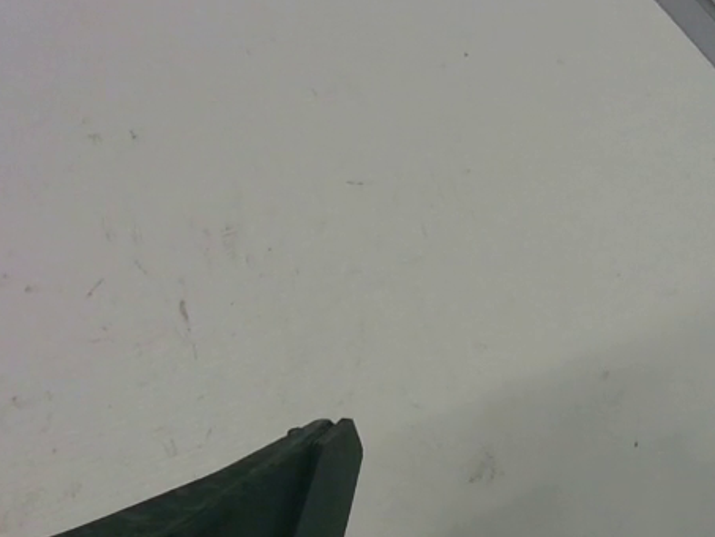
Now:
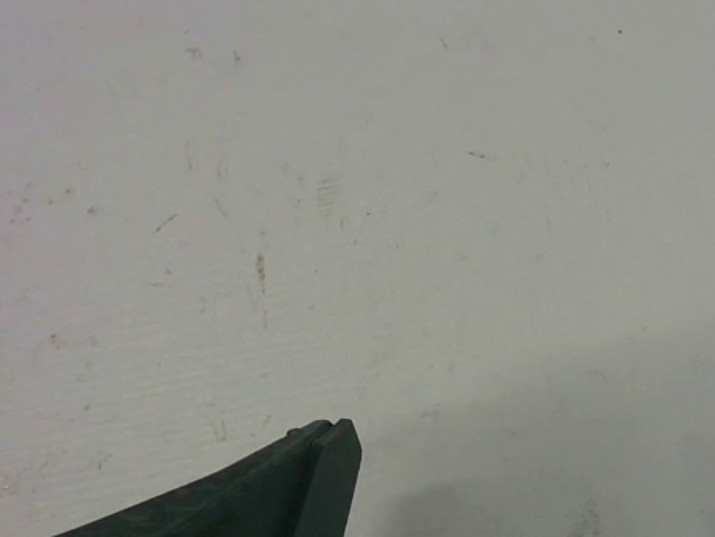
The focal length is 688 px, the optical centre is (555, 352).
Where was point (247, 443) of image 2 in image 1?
[195, 453]
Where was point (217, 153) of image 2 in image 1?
[129, 221]
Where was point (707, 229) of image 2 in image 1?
[559, 210]
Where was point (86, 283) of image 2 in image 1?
[34, 350]
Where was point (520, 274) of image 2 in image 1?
[404, 275]
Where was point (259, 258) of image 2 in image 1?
[181, 302]
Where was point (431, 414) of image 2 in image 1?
[345, 402]
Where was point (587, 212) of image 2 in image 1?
[456, 214]
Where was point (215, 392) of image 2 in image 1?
[161, 418]
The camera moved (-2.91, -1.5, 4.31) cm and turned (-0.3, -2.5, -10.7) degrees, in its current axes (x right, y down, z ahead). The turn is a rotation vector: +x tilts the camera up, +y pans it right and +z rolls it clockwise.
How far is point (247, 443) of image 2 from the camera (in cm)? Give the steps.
In image 1: (195, 453)
Lens distortion: small
Without the rotation = (195, 453) rotated by (0.3, 2.5, 10.7) degrees = (221, 383)
Parallax in y = 383 - 443 = -60 px
Pixels from centre = 383 - 352 = 31 px
Depth = (focal length · move down - pixels from centre · move ahead) / parallax = (688 · (-1.5) - 31 · 4.31) / (-60) = (-1032 - 133.61) / (-60) = -1165.61 / (-60) = 19.4 cm
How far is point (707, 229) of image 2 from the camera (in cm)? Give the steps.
In image 1: (559, 210)
Lens distortion: small
Without the rotation = (559, 210) rotated by (0.3, 2.5, 10.7) degrees = (616, 212)
Parallax in x = 616 - 707 = -91 px
Pixels from centre = 616 - 555 = 61 px
Depth = (focal length · move right - pixels from centre · move ahead) / parallax = (688 · (-2.91) - 61 · 4.31) / (-91) = (-2002.08 - 262.91) / (-91) = -2264.99 / (-91) = 24.9 cm
